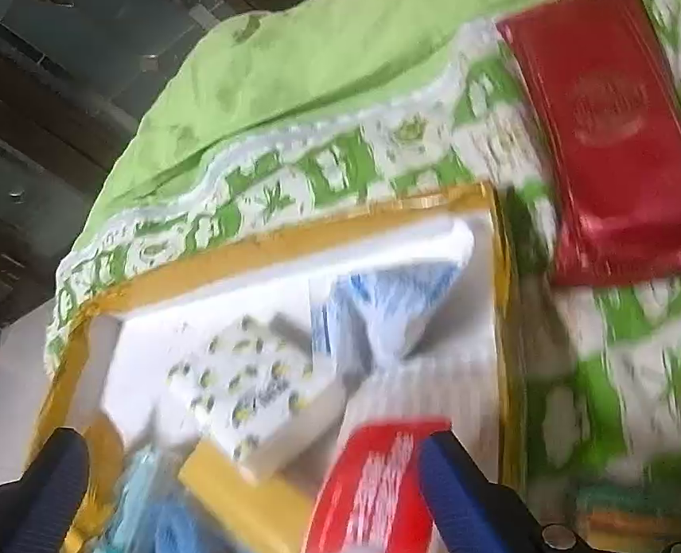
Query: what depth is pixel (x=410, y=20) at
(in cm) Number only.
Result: 27.5
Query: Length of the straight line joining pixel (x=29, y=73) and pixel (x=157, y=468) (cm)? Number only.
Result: 118.4
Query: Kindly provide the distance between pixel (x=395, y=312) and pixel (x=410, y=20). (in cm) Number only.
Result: 19.7
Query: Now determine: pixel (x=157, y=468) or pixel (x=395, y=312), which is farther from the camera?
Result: pixel (x=157, y=468)
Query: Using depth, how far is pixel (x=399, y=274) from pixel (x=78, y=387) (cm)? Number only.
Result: 25.1
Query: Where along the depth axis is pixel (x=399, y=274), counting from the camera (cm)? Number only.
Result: 18.9
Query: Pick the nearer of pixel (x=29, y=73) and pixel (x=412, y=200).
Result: pixel (x=412, y=200)
